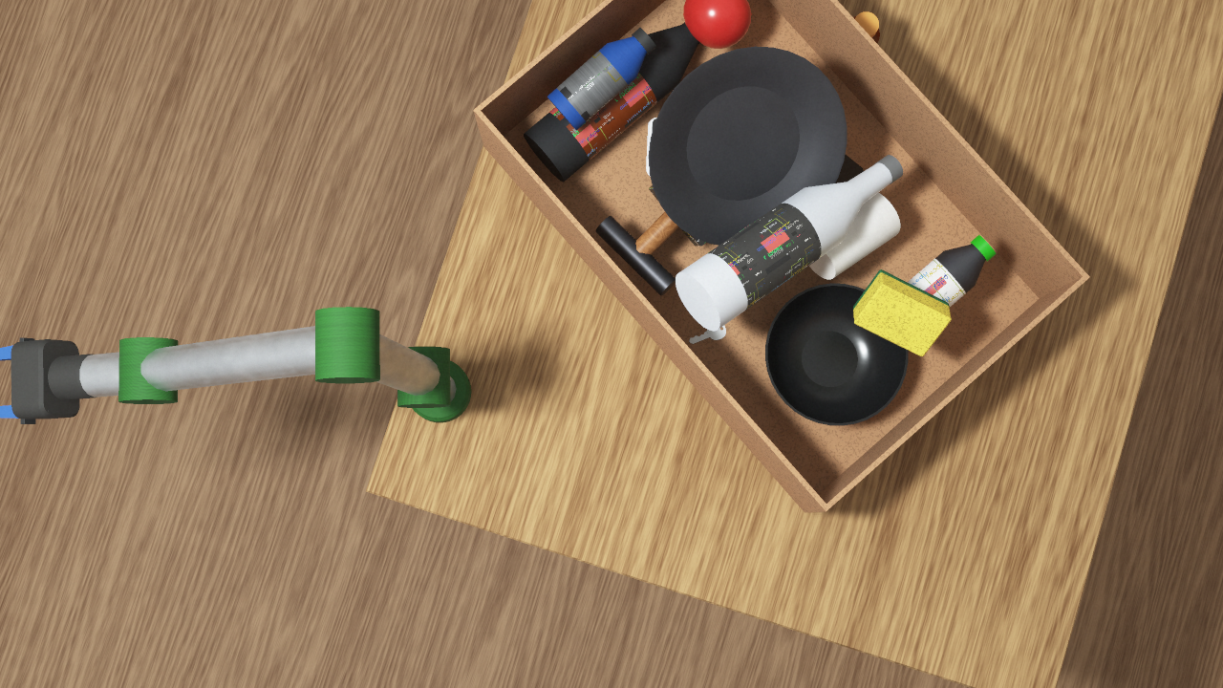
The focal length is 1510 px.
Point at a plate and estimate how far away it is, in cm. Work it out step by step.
Location: (744, 139)
Edges: (653, 185), (834, 87)
Apparent size = sqrt((834 - 653)^2 + (185 - 87)^2) = 206 px
True size ≈ 23.2 cm
Depth = focal length * true size / apparent size = 1510 * 23.2 / 206 = 170.1 cm
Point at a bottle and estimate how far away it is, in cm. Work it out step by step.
Location: (601, 78)
Edges: (562, 113), (648, 36)
Apparent size = sqrt((648 - 562)^2 + (113 - 36)^2) = 115 px
True size ≈ 13.5 cm
Depth = focal length * true size / apparent size = 1510 * 13.5 / 115 = 177.3 cm
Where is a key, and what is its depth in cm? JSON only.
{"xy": [710, 334], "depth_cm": 184.9}
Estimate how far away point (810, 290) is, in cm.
180.2
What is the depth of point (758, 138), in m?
1.72
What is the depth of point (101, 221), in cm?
272.9
